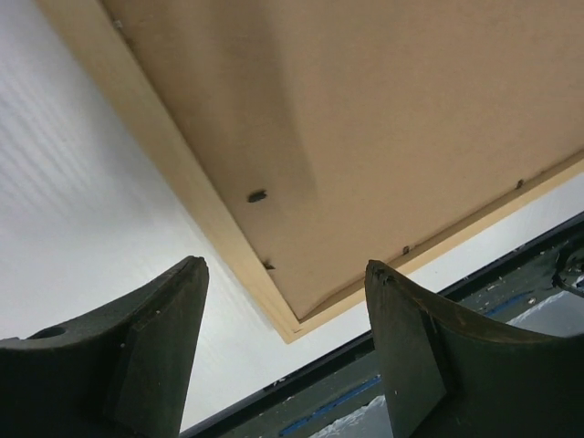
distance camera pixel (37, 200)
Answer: 0.14 m.
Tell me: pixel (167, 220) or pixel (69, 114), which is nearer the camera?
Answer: Pixel (69, 114).
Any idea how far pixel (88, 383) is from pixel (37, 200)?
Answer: 0.11 m.
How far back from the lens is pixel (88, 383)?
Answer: 0.06 m.
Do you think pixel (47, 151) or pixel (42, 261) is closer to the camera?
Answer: Pixel (47, 151).
